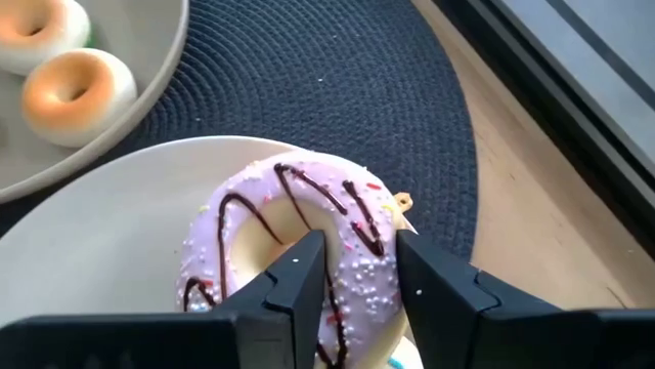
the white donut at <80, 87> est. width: 4.9 centimeters
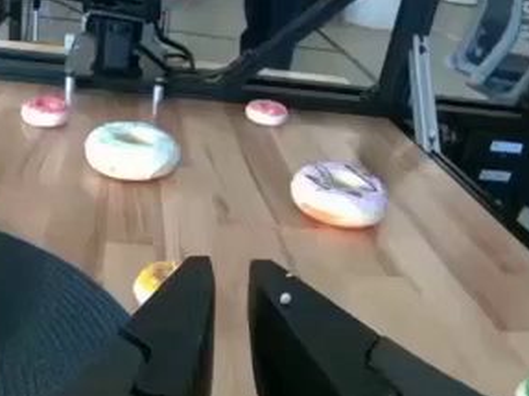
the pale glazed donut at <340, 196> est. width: 7.9 centimeters
